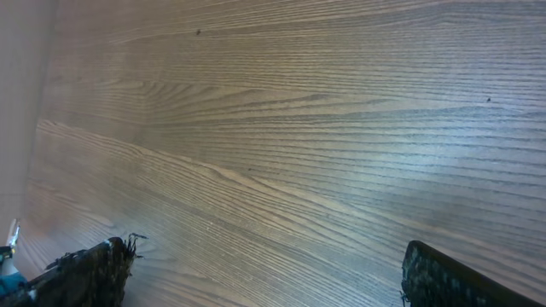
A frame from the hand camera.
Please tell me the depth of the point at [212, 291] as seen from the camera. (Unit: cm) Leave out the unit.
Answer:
40.4
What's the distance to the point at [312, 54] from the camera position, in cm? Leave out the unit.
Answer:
35.1
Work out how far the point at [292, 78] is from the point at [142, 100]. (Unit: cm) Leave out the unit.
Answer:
31.8
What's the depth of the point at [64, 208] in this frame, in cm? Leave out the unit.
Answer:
65.7
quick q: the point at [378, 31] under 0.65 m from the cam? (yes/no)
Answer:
yes
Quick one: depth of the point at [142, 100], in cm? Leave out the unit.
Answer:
52.8
